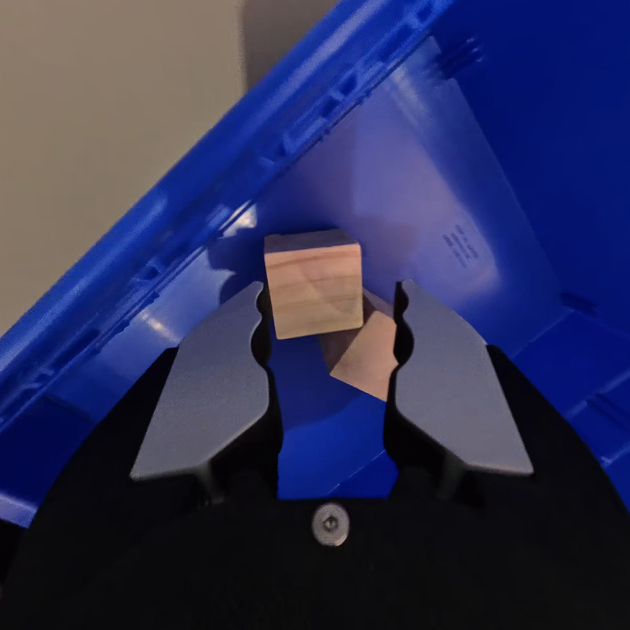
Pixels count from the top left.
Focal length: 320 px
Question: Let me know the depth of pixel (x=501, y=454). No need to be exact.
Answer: around 6 cm

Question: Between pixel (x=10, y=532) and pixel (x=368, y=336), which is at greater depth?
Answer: pixel (x=10, y=532)

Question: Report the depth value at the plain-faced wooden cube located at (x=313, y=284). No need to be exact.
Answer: around 13 cm

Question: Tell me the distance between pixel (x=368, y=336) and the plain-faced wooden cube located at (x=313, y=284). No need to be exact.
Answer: around 4 cm

